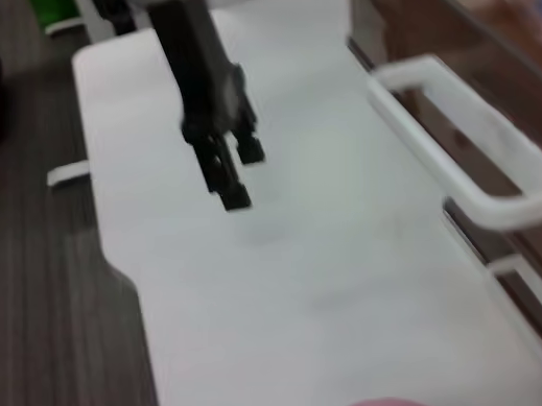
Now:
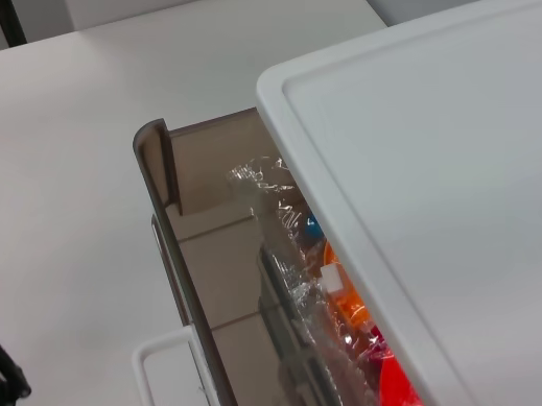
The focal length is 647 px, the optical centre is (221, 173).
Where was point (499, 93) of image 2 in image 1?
out of view
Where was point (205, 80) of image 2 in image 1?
hidden
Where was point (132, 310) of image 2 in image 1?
[303, 220]
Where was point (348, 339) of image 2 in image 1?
out of view
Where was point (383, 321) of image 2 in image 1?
out of view
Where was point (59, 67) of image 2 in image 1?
hidden
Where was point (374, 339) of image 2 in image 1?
out of view
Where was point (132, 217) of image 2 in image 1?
[292, 143]
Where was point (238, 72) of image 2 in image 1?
hidden
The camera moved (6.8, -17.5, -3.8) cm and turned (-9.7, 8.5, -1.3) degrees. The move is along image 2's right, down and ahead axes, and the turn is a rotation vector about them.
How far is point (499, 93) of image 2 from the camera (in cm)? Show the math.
In image 1: out of view, so can't triangulate
Estimated depth ≈ 35.1 cm
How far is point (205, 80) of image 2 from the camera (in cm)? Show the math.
In image 1: hidden, so can't triangulate
Estimated depth ≈ 76.3 cm
